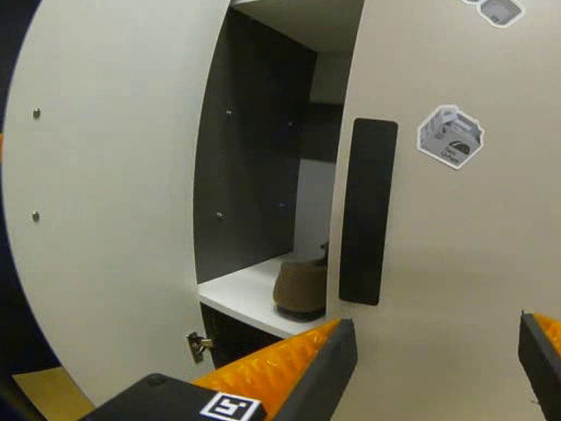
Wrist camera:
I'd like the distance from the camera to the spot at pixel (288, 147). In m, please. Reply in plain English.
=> I'd estimate 0.630 meters.
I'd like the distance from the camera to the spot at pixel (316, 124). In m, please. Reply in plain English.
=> I'd estimate 0.633 meters.
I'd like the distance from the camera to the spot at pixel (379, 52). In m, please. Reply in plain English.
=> I'd estimate 0.243 meters.
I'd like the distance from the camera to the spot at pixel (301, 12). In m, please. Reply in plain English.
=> I'd estimate 0.432 meters.
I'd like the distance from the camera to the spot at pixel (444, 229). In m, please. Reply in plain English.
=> I'd estimate 0.238 meters.
